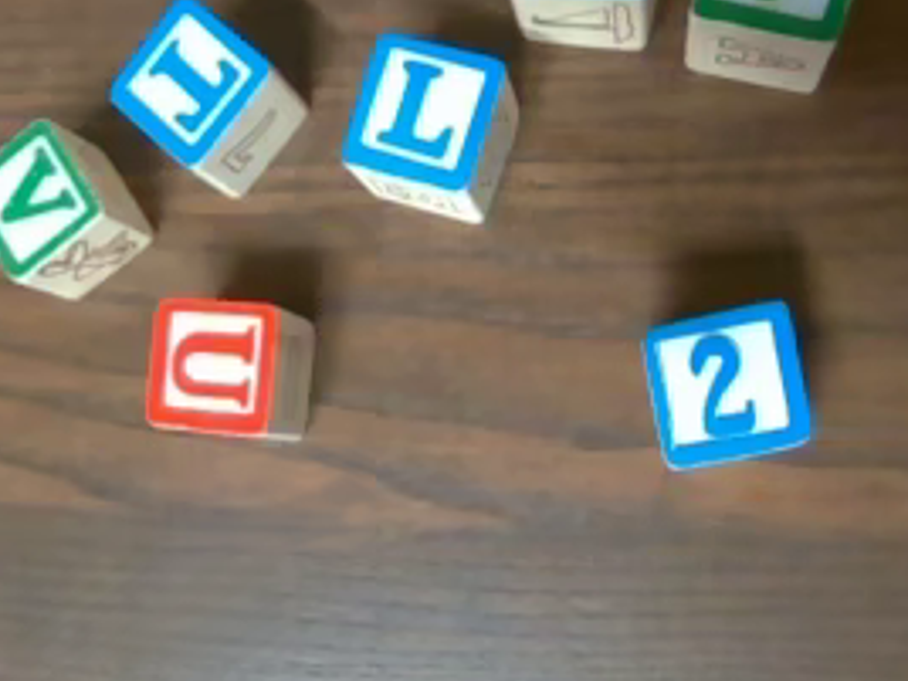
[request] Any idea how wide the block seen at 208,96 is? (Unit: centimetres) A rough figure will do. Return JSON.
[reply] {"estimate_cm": 4}
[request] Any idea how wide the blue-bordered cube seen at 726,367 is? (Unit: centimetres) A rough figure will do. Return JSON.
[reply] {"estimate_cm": 3}
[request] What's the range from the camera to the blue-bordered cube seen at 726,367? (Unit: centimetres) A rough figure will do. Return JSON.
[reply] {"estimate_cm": 23}
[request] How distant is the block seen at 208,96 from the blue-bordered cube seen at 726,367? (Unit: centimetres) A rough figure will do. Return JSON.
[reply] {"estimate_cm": 13}
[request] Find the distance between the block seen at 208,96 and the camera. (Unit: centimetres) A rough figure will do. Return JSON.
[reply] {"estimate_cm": 25}
